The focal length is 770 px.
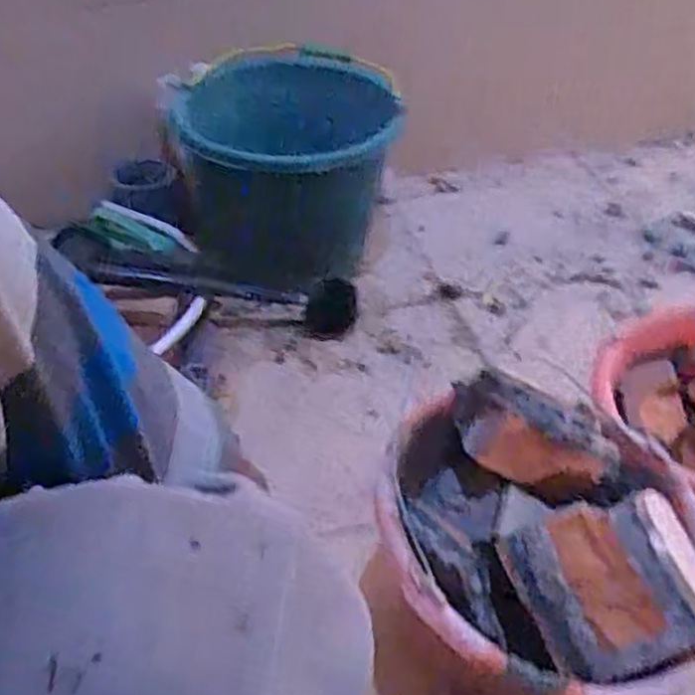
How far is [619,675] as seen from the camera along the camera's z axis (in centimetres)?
49.1

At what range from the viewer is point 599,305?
100.6 centimetres

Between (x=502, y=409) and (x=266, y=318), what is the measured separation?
468mm

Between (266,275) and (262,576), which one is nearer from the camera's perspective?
(262,576)

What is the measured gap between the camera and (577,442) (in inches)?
21.75

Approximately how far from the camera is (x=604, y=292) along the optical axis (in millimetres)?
1031

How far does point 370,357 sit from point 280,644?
72.9cm

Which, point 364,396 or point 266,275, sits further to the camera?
point 266,275

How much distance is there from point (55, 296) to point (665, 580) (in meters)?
0.412

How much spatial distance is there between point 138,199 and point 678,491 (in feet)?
2.500

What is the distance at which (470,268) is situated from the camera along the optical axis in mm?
1064

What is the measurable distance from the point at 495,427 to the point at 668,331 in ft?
0.912

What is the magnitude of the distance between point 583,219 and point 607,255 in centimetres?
8.9

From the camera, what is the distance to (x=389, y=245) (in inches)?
43.86

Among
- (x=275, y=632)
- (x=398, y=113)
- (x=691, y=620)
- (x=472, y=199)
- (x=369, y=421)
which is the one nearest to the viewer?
(x=275, y=632)

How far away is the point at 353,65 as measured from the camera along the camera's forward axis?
999mm

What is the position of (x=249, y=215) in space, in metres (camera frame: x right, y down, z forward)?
(-0.125, -0.167, 0.972)

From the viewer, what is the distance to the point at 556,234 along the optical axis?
43.96 inches

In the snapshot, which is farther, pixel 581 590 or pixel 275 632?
pixel 581 590

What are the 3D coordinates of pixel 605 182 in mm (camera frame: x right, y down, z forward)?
(401, -257, 1221)

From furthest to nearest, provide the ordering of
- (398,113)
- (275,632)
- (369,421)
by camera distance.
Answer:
1. (398,113)
2. (369,421)
3. (275,632)

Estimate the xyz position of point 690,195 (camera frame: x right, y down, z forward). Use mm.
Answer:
(517, -229, 1186)

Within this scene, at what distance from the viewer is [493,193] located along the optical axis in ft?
3.929
